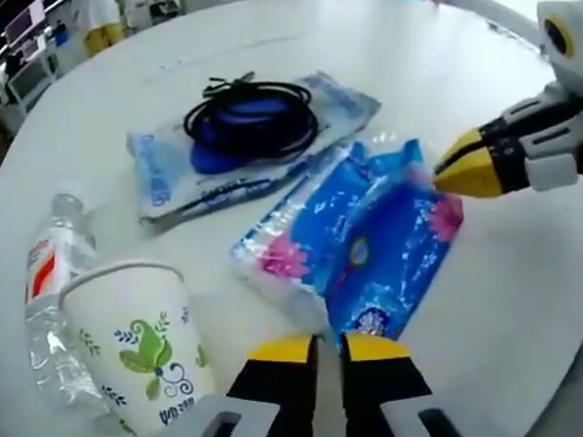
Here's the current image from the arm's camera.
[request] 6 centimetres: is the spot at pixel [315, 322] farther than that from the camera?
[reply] yes
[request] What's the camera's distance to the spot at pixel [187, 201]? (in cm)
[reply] 17.8 centimetres
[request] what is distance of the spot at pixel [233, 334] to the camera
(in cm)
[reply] 13.8 centimetres
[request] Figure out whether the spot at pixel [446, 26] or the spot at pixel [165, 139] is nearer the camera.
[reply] the spot at pixel [165, 139]
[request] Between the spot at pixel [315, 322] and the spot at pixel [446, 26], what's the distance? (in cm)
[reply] 87.7 centimetres
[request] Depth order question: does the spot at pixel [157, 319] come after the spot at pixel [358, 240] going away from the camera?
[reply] no
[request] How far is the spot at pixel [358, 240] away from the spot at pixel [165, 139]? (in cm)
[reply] 19.1 centimetres
